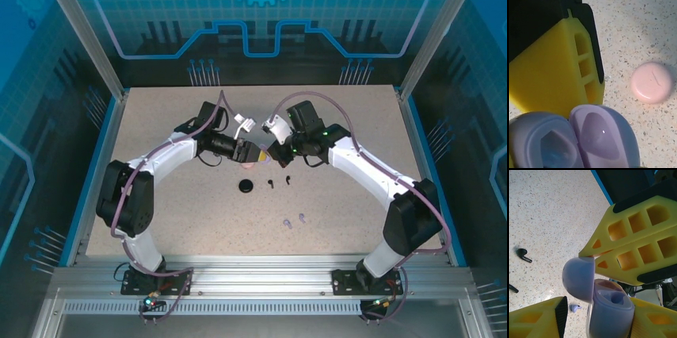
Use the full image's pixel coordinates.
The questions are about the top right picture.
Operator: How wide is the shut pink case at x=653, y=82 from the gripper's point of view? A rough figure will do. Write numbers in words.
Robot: Forty-seven millimetres.
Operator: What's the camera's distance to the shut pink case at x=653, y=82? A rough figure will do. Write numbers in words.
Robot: Two hundred seventy millimetres.
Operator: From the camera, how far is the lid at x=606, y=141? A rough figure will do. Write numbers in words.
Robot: Eighty-eight millimetres.
